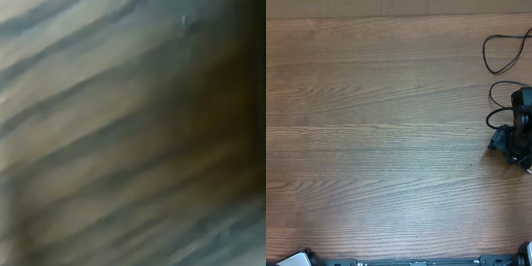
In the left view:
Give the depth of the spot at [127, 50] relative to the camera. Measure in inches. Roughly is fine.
Approximately 3 inches.
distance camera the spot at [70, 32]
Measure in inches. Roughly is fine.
Approximately 3 inches.
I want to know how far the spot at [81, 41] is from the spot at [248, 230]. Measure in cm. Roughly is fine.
Approximately 4 centimeters.
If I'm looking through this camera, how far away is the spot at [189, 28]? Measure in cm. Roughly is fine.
Approximately 8 centimeters.
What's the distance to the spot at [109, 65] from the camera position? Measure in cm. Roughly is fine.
Approximately 8 centimeters.
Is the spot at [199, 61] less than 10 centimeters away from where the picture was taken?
Yes.
